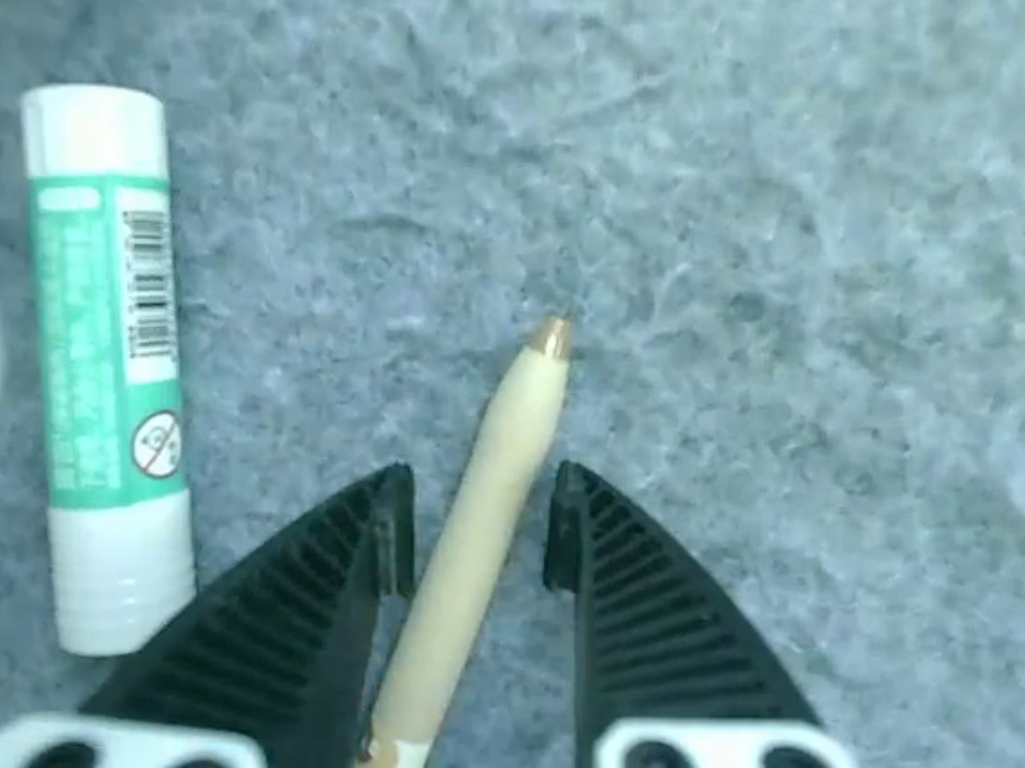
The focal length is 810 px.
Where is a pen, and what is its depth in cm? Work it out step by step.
Location: (519, 418)
Opposite edges: (442, 533), (505, 557)
Size in pixels = √((505 − 442)² + (557 − 533)²) = 67 px
Real size ≈ 1.0 cm
Depth = focal length × real size / size in pixels = 810 × 1.0 / 67 = 12.1 cm
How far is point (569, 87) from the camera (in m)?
0.125
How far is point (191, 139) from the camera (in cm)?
13.1
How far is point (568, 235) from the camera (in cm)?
12.6
